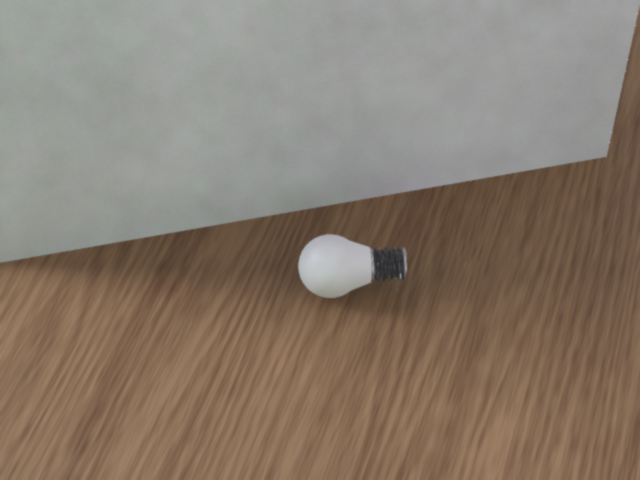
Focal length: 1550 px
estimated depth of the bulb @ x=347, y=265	51.4 cm
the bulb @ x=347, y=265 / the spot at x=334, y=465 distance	7.0 cm
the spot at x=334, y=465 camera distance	48.0 cm
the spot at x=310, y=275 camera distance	51.5 cm
